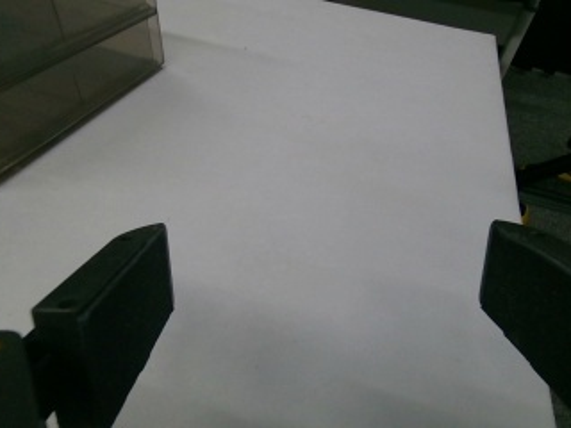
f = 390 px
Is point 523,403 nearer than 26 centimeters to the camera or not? yes
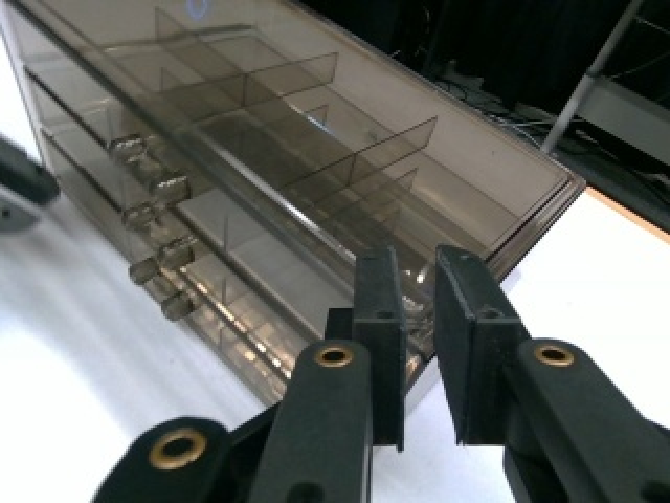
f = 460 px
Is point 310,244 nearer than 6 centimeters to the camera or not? no
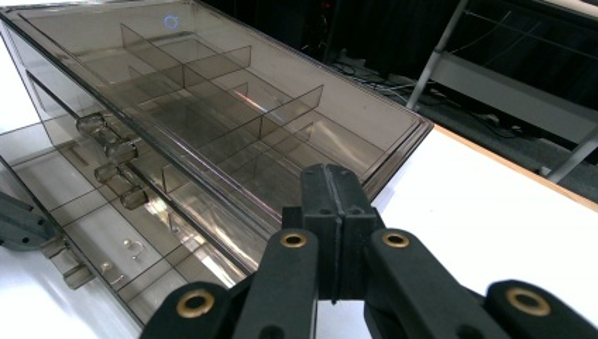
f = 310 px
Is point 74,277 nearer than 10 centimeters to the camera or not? no
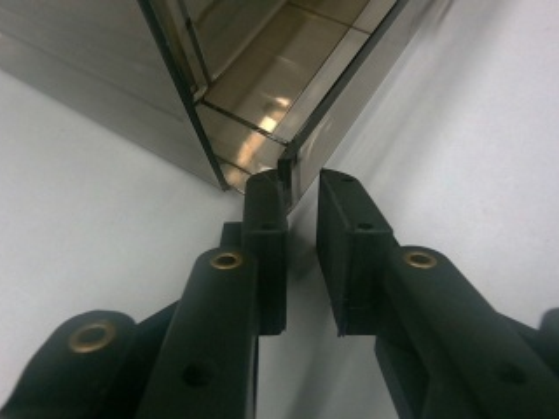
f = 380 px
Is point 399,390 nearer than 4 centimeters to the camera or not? no
